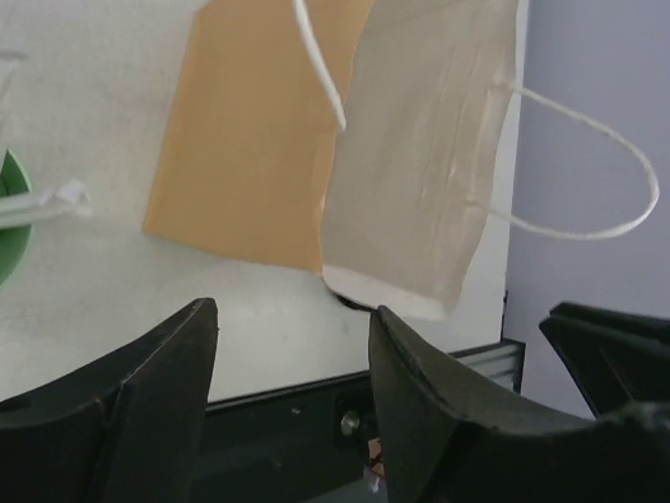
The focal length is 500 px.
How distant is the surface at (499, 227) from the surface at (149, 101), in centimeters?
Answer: 55.9 cm
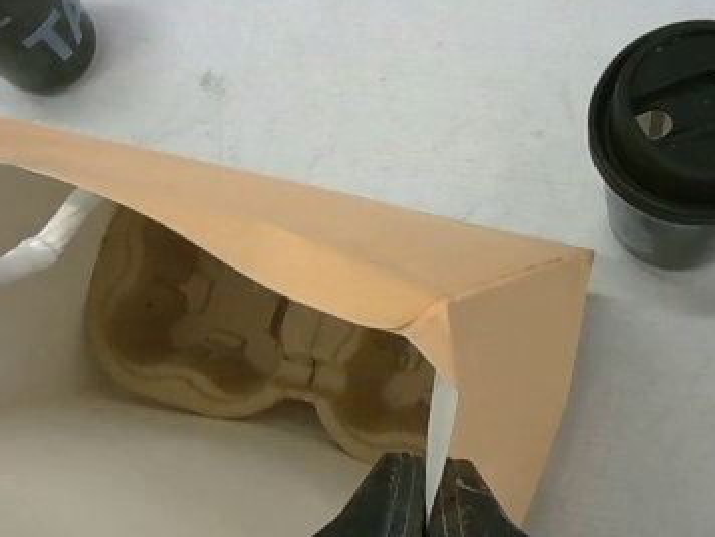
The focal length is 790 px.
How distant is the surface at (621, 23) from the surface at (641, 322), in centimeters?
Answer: 18.1 cm
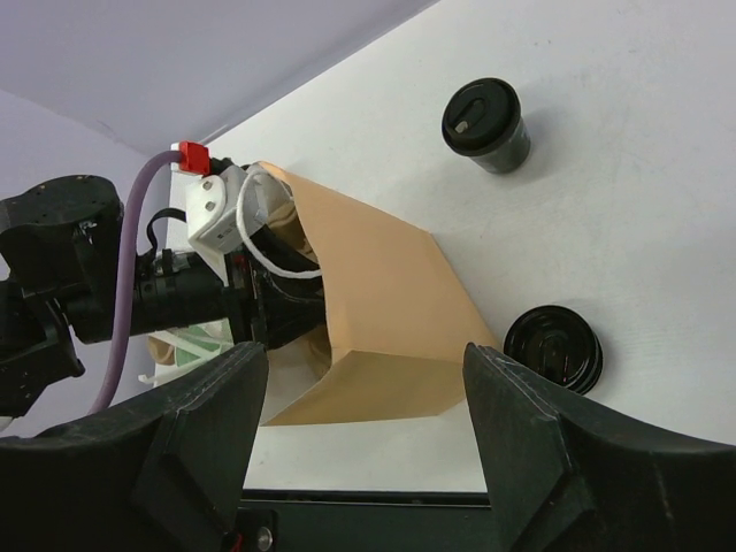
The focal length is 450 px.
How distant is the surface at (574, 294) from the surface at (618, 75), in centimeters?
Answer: 25.8 cm
